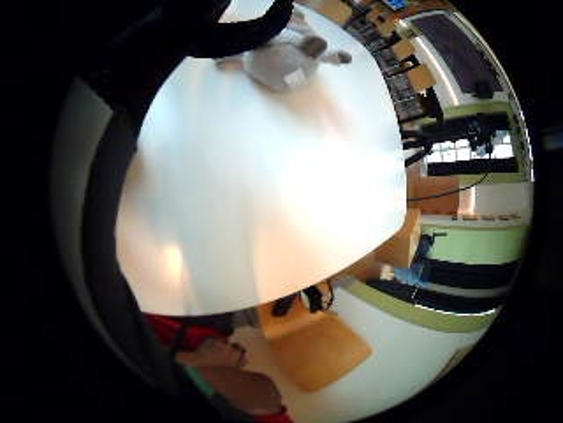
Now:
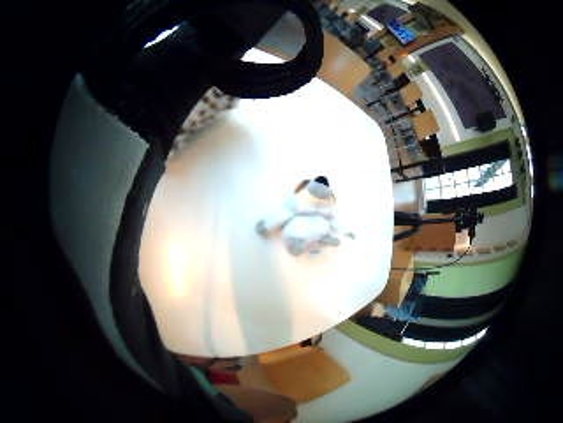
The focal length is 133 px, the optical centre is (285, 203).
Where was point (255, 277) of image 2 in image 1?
[224, 125]
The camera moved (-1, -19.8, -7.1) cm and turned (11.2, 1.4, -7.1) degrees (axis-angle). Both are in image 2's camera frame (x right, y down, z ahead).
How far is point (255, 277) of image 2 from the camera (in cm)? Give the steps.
In image 1: (224, 125)
Lens distortion: too large to triangulate
Depth ≈ 21.1 cm
